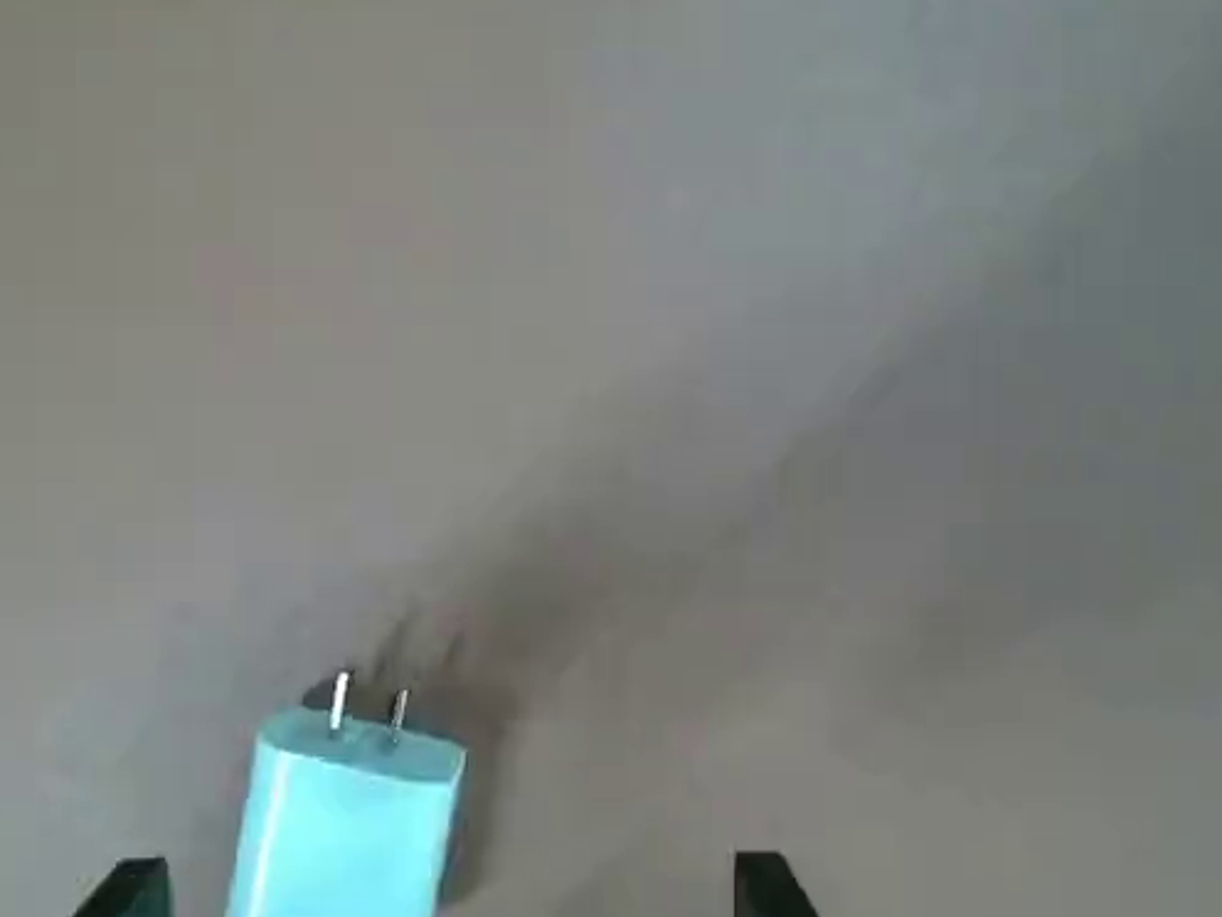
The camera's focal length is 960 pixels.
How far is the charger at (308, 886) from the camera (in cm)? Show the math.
True size ≈ 4.2 cm
Edge pixels: (235, 872), (435, 912)
Apparent size = √((435 − 235)² + (912 − 872)²) = 204 px
Distance = focal length × true size / apparent size = 960 × 4.2 / 204 = 19.8 cm
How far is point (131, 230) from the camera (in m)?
0.21
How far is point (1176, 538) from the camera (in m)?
0.19
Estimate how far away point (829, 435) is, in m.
0.20
